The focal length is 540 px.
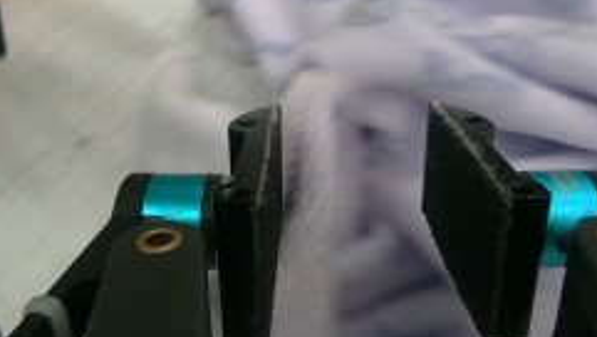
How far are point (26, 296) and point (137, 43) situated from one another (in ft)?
0.46

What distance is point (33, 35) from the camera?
308 millimetres

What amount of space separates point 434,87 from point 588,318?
0.391 ft

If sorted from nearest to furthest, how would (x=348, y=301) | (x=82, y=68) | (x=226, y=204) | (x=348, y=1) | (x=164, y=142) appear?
1. (x=226, y=204)
2. (x=348, y=301)
3. (x=348, y=1)
4. (x=164, y=142)
5. (x=82, y=68)

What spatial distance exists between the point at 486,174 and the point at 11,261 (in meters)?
0.20

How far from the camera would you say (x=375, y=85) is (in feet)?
0.59

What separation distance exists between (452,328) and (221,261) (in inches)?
4.14

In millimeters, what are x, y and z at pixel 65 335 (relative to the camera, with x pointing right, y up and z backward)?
(-28, -20, -66)

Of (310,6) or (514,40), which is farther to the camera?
(310,6)

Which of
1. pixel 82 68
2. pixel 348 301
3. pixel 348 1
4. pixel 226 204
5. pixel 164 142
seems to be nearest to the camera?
pixel 226 204

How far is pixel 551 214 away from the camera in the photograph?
0.07 meters

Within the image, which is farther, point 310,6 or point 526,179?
point 310,6

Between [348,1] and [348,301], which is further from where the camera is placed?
[348,1]

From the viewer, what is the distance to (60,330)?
6.5 centimetres

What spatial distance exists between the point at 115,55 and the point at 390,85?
167 millimetres

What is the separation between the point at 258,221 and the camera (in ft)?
0.25

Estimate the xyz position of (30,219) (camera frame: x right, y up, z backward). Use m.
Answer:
(-0.114, -0.021, -0.231)

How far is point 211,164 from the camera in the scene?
226mm

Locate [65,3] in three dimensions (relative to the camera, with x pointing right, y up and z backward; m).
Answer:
(-0.141, 0.100, -0.320)

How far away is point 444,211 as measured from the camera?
98 mm

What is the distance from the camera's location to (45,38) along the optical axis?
0.30 metres

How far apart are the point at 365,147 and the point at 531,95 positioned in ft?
0.18

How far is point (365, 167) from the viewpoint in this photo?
18.0 centimetres
